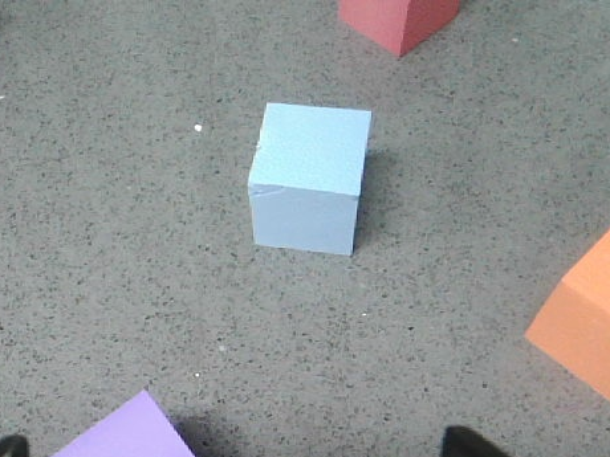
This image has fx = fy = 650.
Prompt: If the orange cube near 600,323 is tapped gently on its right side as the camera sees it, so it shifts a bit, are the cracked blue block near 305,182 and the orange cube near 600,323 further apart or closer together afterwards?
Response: closer together

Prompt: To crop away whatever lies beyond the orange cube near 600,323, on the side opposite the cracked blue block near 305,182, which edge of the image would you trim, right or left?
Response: right

